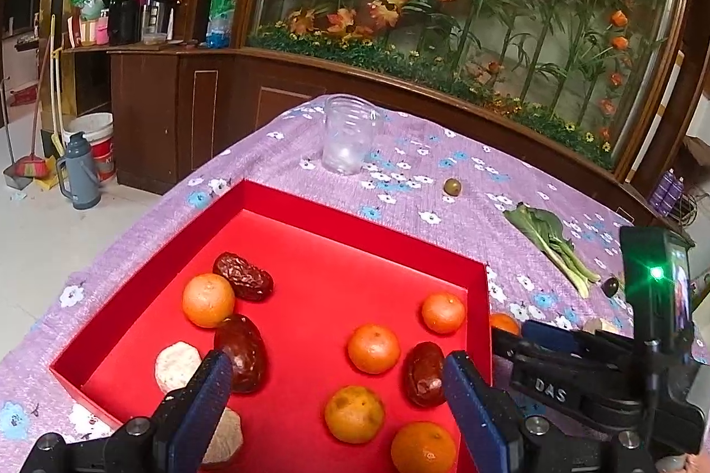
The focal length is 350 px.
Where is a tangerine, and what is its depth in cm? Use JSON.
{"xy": [374, 349], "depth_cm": 20.2}
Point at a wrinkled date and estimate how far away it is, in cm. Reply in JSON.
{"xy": [250, 283], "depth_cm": 22.7}
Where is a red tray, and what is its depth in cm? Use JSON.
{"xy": [344, 270], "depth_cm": 28.5}
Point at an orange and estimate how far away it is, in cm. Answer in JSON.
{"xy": [424, 453], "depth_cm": 15.0}
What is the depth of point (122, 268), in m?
0.22
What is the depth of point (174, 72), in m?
1.13
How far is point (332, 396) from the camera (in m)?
0.17
